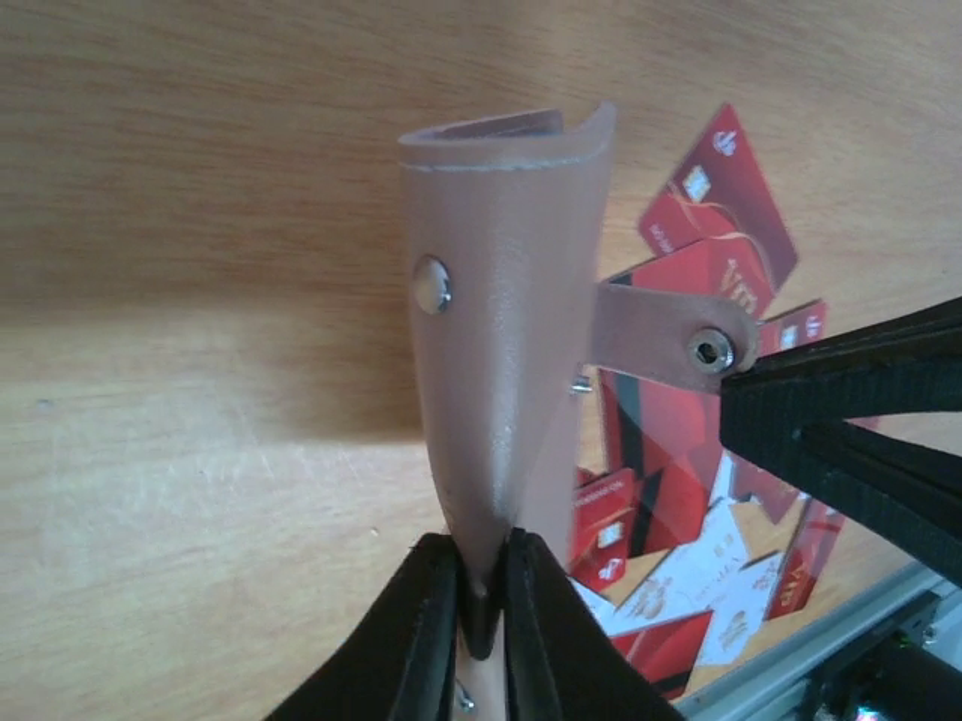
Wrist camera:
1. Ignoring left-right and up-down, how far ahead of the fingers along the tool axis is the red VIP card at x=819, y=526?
19.4cm
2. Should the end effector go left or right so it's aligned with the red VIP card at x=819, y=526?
right
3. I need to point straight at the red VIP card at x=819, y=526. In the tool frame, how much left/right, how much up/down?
right 19.6cm; down 16.5cm
